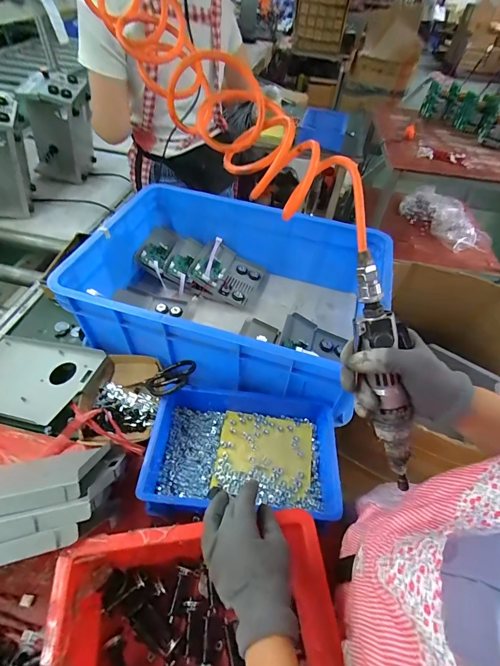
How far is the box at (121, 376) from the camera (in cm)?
64.7
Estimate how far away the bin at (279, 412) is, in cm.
57.2
